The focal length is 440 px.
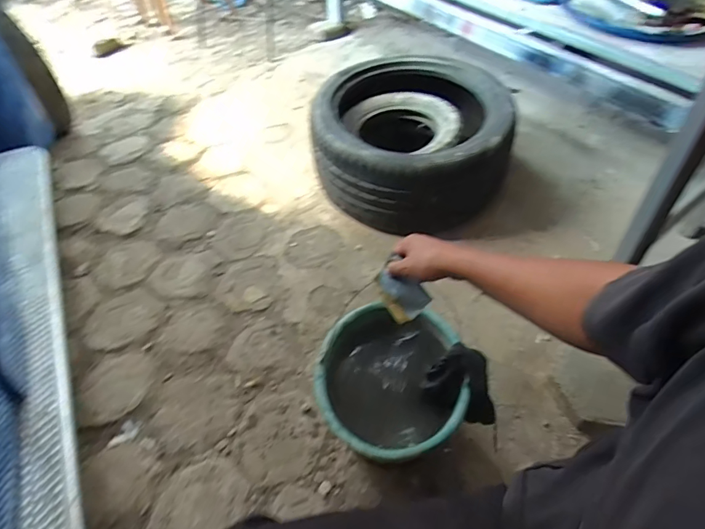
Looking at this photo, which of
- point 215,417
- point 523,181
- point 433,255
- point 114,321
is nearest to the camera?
point 433,255

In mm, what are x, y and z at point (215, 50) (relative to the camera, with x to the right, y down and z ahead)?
(-716, -1123, 2274)

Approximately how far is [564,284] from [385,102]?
1.051 meters

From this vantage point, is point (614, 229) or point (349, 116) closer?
point (614, 229)

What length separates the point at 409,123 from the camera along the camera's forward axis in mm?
1413

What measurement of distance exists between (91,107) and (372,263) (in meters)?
1.566

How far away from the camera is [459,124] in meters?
1.251

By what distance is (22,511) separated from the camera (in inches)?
27.37

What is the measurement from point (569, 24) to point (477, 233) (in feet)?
2.329

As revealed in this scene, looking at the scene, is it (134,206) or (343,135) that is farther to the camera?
(134,206)

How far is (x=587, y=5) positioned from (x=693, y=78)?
37.7cm

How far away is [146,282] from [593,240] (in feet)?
4.103

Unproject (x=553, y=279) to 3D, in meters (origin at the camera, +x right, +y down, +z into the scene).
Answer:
(0.238, 0.017, 0.511)

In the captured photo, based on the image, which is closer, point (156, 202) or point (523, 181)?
point (523, 181)

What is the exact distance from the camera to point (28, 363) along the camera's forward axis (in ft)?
2.834

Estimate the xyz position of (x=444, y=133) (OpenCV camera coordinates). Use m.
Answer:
(0.269, -0.383, 1.259)

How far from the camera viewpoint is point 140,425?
0.998 m

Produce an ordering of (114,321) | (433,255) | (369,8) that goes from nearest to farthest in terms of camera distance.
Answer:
(433,255) < (114,321) < (369,8)

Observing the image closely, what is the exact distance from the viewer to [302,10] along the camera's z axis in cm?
230.3

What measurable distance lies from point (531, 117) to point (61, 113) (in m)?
1.662

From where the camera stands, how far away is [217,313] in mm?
1125

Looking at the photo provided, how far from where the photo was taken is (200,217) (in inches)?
55.34

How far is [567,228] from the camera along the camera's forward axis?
123.5 centimetres
